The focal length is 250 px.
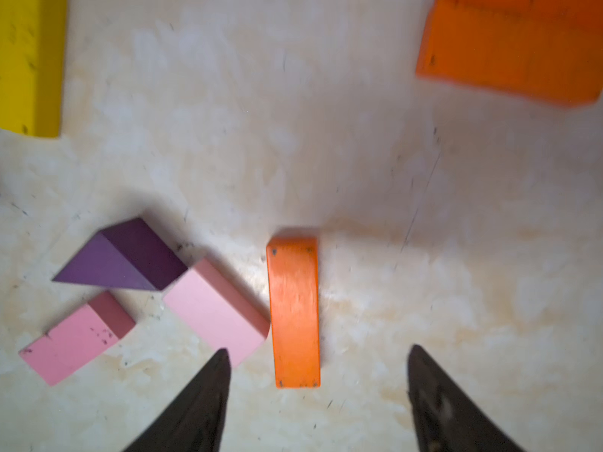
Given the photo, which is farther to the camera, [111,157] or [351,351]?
[351,351]

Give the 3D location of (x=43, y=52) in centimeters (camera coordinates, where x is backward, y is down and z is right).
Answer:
(-13.3, -8.2, -13.1)

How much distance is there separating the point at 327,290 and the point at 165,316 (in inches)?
4.24

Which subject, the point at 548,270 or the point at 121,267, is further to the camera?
the point at 548,270

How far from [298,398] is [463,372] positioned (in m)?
0.116

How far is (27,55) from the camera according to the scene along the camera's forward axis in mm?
131

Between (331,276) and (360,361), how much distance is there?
6.1 cm

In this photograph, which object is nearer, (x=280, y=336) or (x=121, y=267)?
(x=121, y=267)

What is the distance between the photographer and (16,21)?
12.7cm

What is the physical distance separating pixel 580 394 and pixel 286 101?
275mm

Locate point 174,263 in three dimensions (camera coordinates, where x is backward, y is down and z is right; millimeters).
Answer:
(-157, 21, -76)

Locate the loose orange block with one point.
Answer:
[293, 313]

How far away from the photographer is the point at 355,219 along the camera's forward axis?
0.154 metres

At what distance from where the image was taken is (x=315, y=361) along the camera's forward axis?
0.524ft

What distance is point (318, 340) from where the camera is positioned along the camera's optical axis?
15.7 cm

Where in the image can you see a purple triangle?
(122, 258)

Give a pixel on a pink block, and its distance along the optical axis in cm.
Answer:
(216, 313), 15.4 cm

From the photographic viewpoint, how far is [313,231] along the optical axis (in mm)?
156

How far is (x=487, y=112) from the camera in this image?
13.8cm

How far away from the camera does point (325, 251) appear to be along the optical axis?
0.158m
